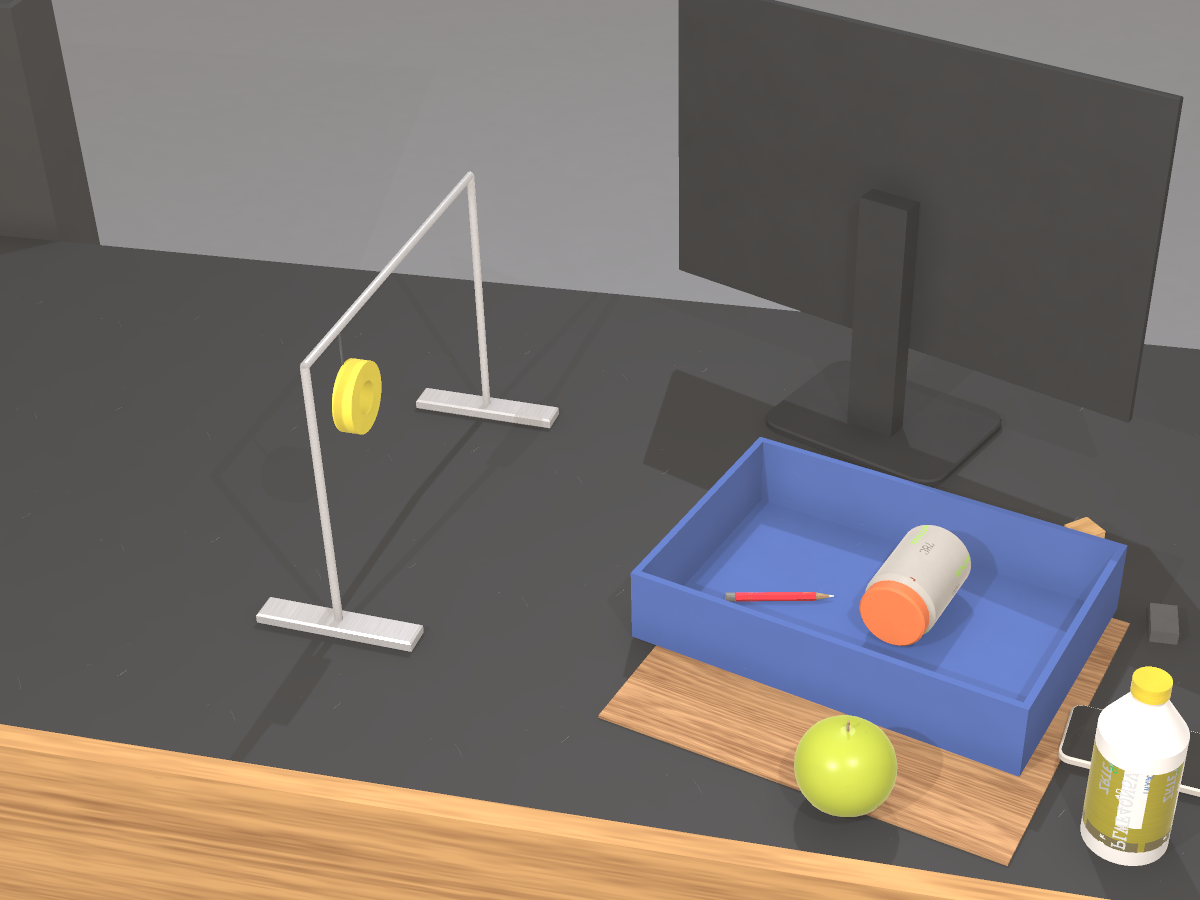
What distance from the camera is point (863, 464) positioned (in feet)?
6.351

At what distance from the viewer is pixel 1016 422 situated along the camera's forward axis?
2004mm

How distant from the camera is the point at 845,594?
1.750 metres

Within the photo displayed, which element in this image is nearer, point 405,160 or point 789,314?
point 789,314

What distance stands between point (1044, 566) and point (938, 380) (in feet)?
1.298

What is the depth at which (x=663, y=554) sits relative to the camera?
1705 mm

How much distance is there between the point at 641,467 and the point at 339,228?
2.645m

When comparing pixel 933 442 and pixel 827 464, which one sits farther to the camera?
pixel 933 442

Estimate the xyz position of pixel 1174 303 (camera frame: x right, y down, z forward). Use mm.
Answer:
(1270, -324, 4027)

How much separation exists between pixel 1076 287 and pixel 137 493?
989 millimetres

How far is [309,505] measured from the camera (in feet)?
6.260

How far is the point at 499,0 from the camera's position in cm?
575.0

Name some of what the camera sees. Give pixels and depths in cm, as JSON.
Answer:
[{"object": "monitor", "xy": [921, 218], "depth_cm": 184.4}]

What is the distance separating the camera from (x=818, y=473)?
5.993 feet

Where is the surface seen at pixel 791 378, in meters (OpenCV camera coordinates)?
(0.220, -0.082, 2.094)

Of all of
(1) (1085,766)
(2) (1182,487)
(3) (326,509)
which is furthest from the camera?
(2) (1182,487)

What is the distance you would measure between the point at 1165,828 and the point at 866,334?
65.9cm

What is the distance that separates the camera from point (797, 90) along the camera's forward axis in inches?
73.59
